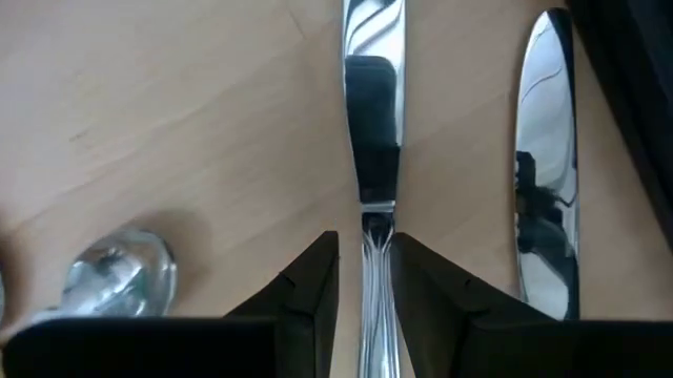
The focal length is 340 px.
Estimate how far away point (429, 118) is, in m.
0.127
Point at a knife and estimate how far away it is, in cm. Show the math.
Position in the image: (545, 159)
Endpoints: (514, 164), (576, 164)
Apparent size = 576 - 514 = 62 px
Physical size: about 2.1 cm
Distance from the camera = focal length * physical size / apparent size = 340 * 2.1 / 62 = 11.5 cm
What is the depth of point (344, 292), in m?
0.134
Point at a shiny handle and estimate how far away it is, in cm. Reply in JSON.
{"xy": [380, 358], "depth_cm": 13.4}
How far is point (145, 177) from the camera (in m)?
0.135
